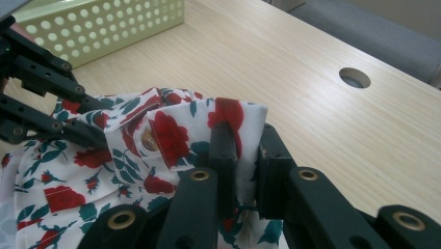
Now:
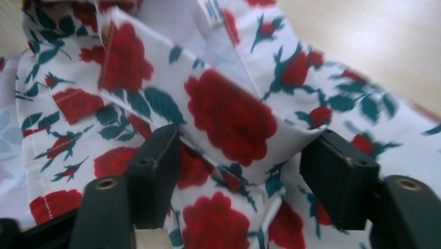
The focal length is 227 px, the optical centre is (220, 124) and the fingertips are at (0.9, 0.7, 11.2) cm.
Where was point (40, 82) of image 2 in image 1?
[36, 178]
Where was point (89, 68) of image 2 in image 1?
[80, 170]
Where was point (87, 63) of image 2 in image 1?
[80, 166]
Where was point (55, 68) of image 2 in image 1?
[53, 167]
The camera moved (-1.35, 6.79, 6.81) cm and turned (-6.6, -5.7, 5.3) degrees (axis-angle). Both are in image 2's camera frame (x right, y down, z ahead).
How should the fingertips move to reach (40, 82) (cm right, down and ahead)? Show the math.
In image 1: (36, 178)
Lens distortion: small
Corrected for the turn = (36, 178) rotated by (6.6, 5.7, -5.3) degrees = (78, 162)
Parallax in y = 162 − 82 = 80 px
Pixels from centre = 162 − 124 = 38 px
Depth = (focal length × move down − pixels from centre × move ahead) / parallax = (227 × 6.79 − 38 × 6.81) / 80 = (1541.33 − 258.78) / 80 = 1282.55 / 80 = 16.0 cm
Right of the camera = (x − centre x) × depth / focal length = (40 − 220) × 16.0 / 227 = -12.7 cm
Down from the camera = (y − centre y) × depth / focal length = (82 − 124) × 16.0 / 227 = -3.0 cm
Offset = (right, down, depth) − fingertips = (-12.7, -3.0, 16.0) − (0.9, 0.7, 11.2) = (-13.6, -3.7, 4.8) cm
Between the fingers? no
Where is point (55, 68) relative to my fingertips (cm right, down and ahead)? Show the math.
In image 1: (53, 167)
Lens distortion: small
Corrected for the turn = (53, 167) rotated by (6.6, 5.7, -5.3) degrees = (91, 152)
Parallax in y = 152 − 68 = 84 px
Pixels from centre = 152 − 124 = 28 px
Depth = (focal length × move down − pixels from centre × move ahead) / parallax = (227 × 6.79 − 28 × 6.81) / 84 = (1541.33 − 190.68) / 84 = 1350.65 / 84 = 16.1 cm
Right of the camera = (x − centre x) × depth / focal length = (55 − 220) × 16.1 / 227 = -11.7 cm
Down from the camera = (y − centre y) × depth / focal length = (68 − 124) × 16.1 / 227 = -4.0 cm
Offset = (right, down, depth) − fingertips = (-11.7, -4.0, 16.1) − (0.9, 0.7, 11.2) = (-12.6, -4.7, 4.9) cm
Between the fingers? no
